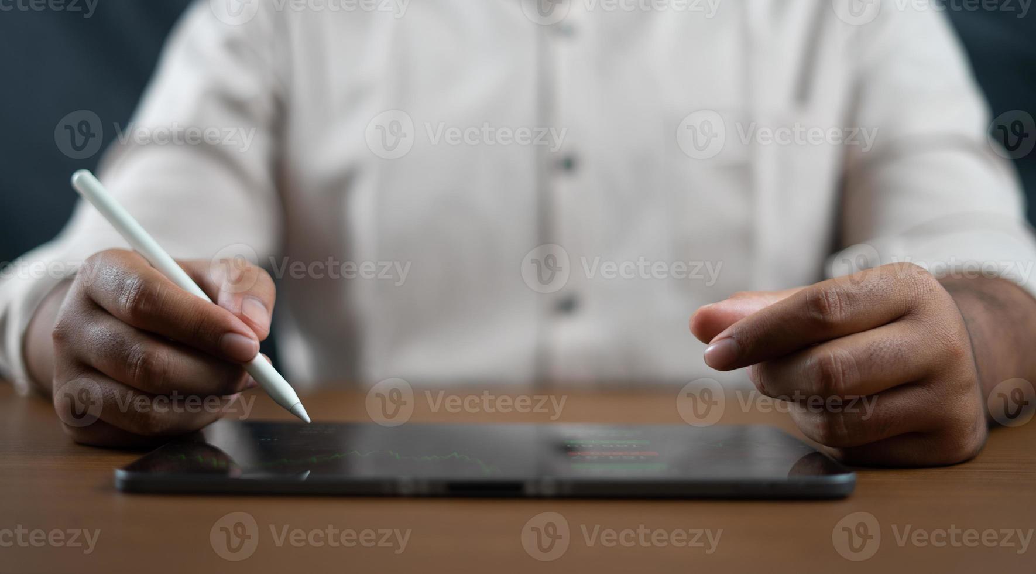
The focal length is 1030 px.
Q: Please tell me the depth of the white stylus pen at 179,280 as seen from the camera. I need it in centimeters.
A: Roughly 38.8 cm
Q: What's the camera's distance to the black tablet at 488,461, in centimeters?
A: Roughly 34.4 cm
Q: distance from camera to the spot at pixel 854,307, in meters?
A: Roughly 0.355 m
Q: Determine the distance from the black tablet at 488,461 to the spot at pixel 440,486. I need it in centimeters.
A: Roughly 2.8 cm
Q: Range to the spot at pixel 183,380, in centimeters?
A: Roughly 37.6 cm
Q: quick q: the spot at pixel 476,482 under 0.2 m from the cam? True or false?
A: False
